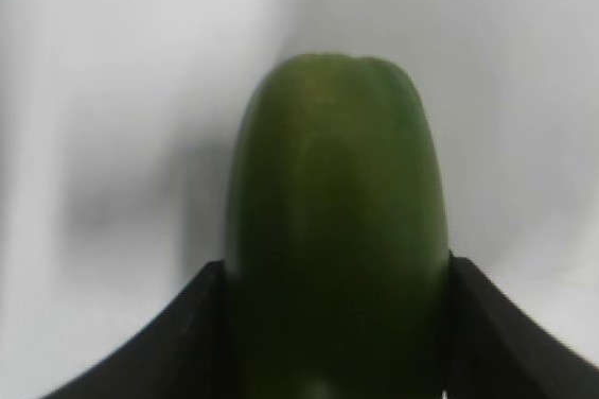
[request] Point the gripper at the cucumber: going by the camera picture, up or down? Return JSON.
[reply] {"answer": "up"}
